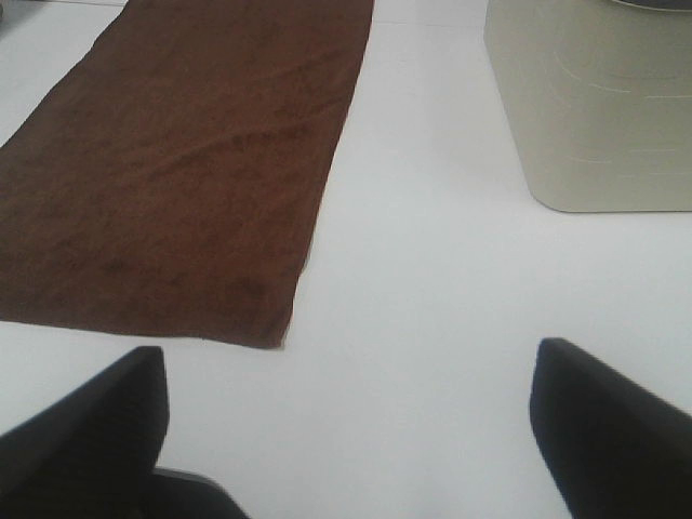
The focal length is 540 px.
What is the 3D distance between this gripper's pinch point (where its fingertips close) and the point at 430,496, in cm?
24.7

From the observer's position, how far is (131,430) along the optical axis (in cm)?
10.1

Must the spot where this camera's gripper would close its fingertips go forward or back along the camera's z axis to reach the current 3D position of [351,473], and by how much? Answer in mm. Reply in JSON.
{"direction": "forward", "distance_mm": 215}

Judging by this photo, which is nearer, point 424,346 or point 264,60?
point 424,346

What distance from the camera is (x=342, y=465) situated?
338 mm

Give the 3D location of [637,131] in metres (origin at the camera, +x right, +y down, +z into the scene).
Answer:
(0.188, -0.071, 0.354)

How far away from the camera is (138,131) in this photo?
499 mm

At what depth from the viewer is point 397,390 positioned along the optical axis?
1.200 ft

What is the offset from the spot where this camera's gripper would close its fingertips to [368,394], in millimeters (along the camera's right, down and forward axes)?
(14, 71, 242)

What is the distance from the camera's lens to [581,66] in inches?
12.99

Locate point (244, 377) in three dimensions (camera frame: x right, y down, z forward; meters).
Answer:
(-0.070, 0.094, 0.373)

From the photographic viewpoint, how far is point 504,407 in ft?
1.152

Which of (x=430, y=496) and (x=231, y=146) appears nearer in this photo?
(x=430, y=496)

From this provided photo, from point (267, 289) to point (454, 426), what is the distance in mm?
159

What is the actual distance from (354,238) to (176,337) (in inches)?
6.13

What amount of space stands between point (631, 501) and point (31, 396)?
0.394 meters

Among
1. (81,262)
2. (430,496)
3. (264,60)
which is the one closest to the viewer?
(430,496)

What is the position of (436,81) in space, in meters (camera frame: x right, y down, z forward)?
(0.094, -0.166, 0.565)

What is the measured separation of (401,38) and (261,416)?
0.446 metres

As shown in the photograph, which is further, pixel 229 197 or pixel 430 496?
pixel 229 197

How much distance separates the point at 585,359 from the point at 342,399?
272 millimetres

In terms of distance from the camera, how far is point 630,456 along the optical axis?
0.085 metres

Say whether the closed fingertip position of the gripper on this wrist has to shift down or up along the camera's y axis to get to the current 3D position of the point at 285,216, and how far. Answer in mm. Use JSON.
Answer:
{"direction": "up", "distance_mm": 51}

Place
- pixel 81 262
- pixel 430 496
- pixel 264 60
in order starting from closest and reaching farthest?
pixel 430 496 < pixel 81 262 < pixel 264 60

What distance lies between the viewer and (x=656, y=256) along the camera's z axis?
410mm

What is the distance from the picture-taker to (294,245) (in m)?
0.418

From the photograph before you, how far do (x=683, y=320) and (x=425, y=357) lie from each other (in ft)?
0.588
